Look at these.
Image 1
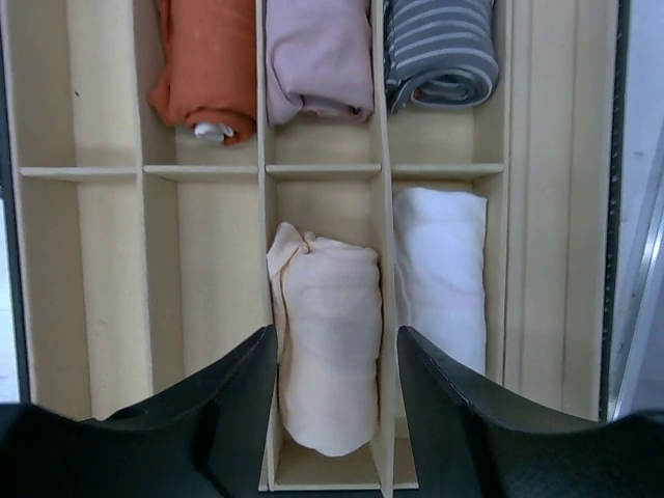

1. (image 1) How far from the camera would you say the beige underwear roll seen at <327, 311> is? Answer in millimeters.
About 187mm.
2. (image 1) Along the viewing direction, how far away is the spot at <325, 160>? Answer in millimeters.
About 232mm.
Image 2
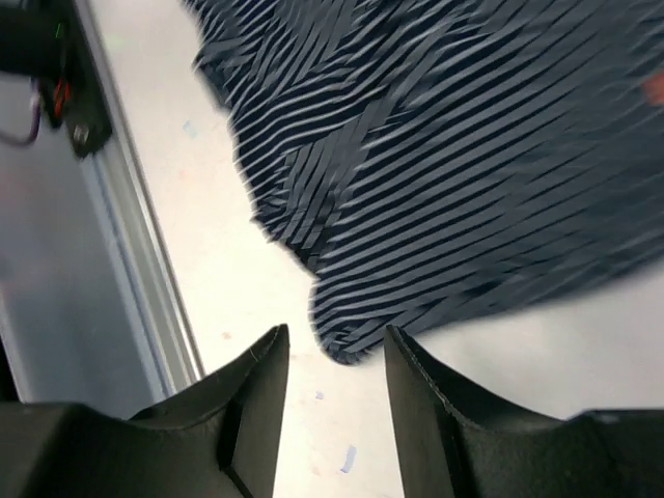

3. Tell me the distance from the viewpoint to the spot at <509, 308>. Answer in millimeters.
About 185mm.
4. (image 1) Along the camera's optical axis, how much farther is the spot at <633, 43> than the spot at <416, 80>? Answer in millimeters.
About 41mm.
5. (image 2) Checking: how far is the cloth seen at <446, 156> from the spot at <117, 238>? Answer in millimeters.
About 340mm.
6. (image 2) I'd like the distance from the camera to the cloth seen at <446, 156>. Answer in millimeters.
About 189mm.
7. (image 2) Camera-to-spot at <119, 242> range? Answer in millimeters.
About 397mm.
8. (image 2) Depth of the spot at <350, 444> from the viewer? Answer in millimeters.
About 266mm.
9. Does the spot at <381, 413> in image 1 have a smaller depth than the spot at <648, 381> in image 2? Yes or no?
No.
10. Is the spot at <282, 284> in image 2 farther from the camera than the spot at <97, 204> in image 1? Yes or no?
Yes.
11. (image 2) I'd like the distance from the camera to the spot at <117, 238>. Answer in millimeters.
About 397mm.
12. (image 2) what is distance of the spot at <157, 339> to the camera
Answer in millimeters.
About 387mm.
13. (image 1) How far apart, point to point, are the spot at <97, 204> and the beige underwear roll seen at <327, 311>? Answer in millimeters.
About 151mm.
